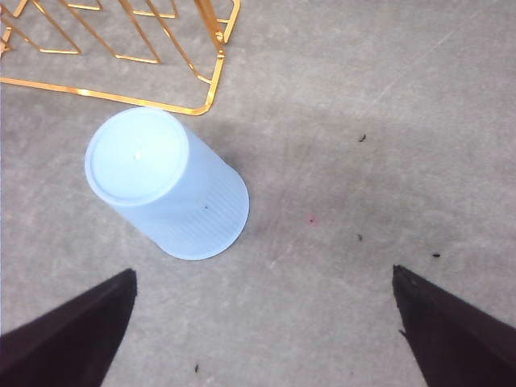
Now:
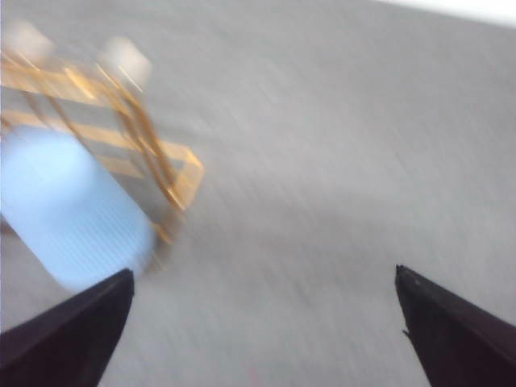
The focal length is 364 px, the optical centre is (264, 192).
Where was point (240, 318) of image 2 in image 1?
[287, 156]
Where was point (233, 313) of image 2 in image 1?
[279, 151]
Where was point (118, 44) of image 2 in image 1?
out of view
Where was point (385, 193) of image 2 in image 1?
[454, 16]
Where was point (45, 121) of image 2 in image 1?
out of view
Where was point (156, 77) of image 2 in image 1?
out of view
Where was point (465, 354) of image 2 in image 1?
on the gripper
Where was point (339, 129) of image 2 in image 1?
out of view
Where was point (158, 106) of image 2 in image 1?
out of view
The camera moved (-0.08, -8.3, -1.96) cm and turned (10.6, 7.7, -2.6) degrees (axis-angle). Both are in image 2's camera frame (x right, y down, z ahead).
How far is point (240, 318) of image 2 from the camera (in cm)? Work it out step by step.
Match in image 1: (287, 156)
Lens distortion: small
Corrected for the turn = (287, 156) rotated by (-10.6, -7.7, 2.6) degrees = (238, 224)
Disparity in y = 224 - 318 = -94 px
Pixels from centre = 224 - 192 = 32 px
Depth = (focal length * move down - pixels from centre * move ahead) / disparity = (364 * (-8.3) - 32 * (-1.96)) / (-94) = (-3021.2 - (-62.72)) / (-94) = -2958.48 / (-94) = 31.5 cm
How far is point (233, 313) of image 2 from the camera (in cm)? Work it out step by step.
Match in image 1: (279, 151)
Lens distortion: small
Corrected for the turn = (279, 151) rotated by (-10.6, -7.7, 2.6) degrees = (230, 218)
Disparity in y = 218 - 313 = -95 px
Pixels from centre = 218 - 192 = 26 px
Depth = (focal length * move down - pixels from centre * move ahead) / disparity = (364 * (-8.3) - 26 * (-1.96)) / (-95) = (-3021.2 - (-50.96)) / (-95) = -2970.24 / (-95) = 31.3 cm
